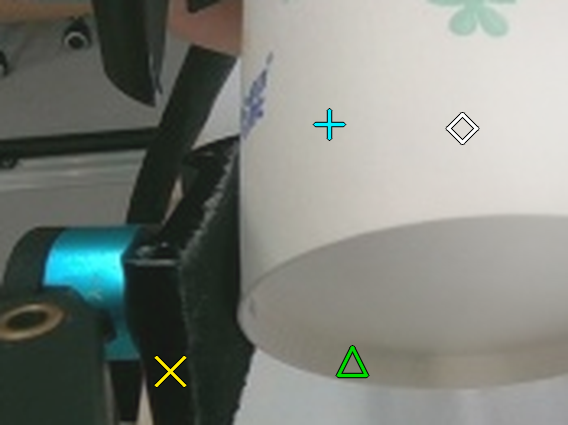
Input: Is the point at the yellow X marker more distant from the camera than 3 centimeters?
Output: yes
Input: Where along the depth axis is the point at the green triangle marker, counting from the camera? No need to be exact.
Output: 10 centimeters
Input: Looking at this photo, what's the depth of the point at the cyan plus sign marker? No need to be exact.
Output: 7 centimeters
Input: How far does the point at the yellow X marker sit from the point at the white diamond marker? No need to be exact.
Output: 4 centimeters
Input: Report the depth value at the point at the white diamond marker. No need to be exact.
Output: 6 centimeters
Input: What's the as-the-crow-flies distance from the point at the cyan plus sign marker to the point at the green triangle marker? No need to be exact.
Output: 4 centimeters
